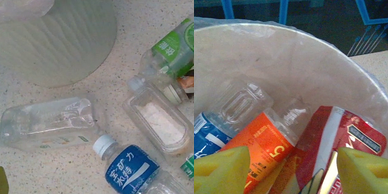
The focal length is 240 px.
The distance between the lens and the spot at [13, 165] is 0.42m.
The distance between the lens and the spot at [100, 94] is 0.41m.
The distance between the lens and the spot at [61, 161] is 0.39m.
